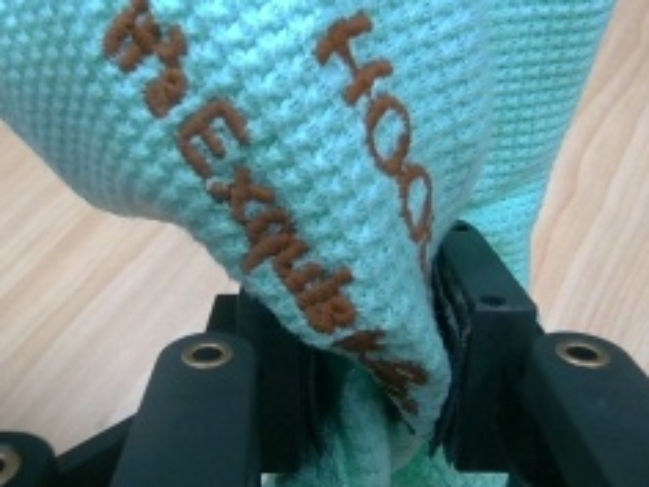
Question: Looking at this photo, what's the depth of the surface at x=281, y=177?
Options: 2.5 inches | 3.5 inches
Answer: 2.5 inches

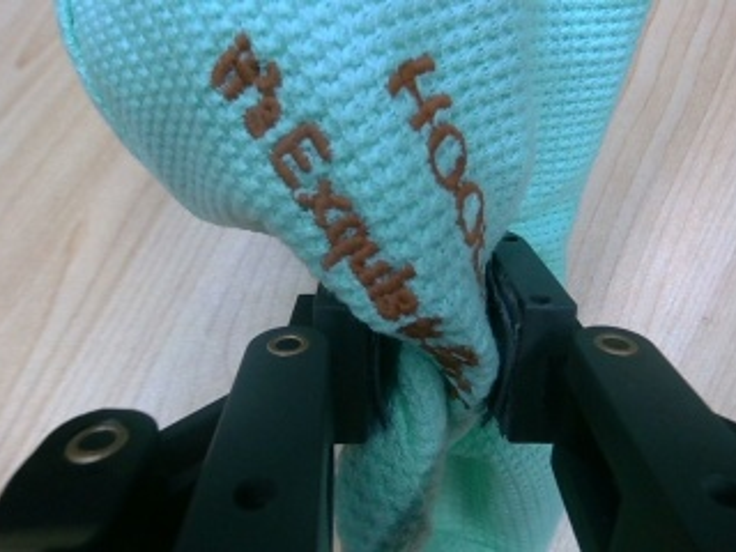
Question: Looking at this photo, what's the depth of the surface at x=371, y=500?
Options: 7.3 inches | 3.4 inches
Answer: 3.4 inches

